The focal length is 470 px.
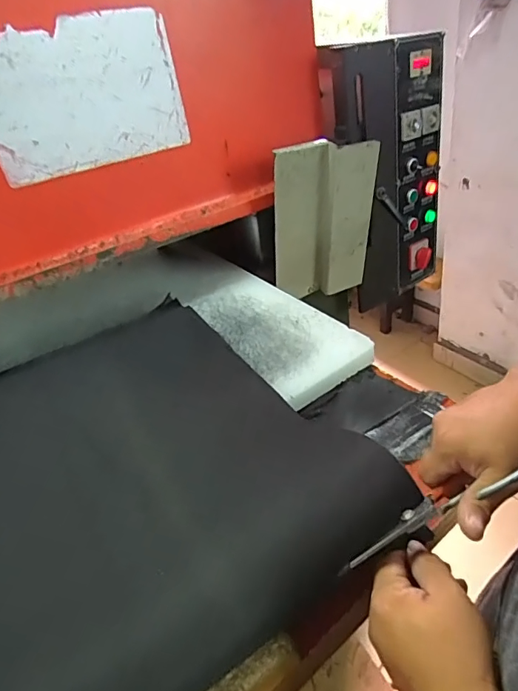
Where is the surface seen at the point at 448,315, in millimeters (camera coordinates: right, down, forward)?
(824, -132, 1945)

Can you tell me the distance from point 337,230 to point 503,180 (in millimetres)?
1105

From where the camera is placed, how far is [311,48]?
76.5 centimetres

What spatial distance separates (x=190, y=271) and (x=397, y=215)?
40.0cm

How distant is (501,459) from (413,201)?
72.5 centimetres

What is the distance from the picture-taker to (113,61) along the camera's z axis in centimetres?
58.4

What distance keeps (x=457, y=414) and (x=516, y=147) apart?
4.896 ft

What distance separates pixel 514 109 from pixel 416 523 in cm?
153.2

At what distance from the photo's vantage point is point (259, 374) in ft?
1.976

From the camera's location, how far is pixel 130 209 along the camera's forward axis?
0.703 metres

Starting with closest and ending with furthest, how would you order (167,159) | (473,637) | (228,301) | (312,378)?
(473,637) < (312,378) < (167,159) < (228,301)

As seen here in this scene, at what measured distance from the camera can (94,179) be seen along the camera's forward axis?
0.646m

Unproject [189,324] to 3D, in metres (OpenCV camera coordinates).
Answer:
(-0.097, -0.034, 0.701)

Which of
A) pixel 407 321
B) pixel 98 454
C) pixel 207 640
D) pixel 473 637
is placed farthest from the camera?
pixel 407 321

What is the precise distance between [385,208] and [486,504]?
2.158 ft

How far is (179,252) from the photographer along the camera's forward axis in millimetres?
936

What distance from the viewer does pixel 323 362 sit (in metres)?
0.611

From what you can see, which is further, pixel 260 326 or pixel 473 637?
pixel 260 326

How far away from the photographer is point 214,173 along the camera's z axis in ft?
2.405

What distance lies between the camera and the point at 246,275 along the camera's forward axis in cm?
83.8

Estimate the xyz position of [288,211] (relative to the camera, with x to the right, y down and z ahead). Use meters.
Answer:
(0.052, -0.224, 0.765)

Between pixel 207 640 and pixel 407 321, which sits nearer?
pixel 207 640

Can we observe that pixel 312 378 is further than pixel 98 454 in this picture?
Yes
